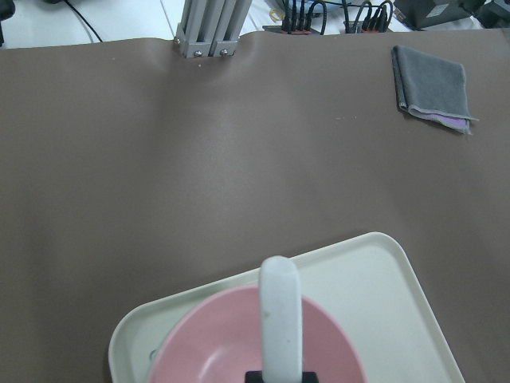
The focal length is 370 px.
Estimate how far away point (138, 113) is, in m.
0.382
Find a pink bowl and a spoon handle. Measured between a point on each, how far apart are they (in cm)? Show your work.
Pink bowl: at (216, 348), depth ~ 26.5 cm
Spoon handle: at (280, 319), depth ~ 13.8 cm
Gap across the image ~ 7.3 cm
Depth gap = 26.5 - 13.8 = 12.7 cm
Distance = sqrt(gap across the image**2 + depth gap**2) = sqrt(7.3**2 + 12.7**2) = 14.6 cm
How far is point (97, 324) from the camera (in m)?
0.295
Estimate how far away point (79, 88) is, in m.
0.372
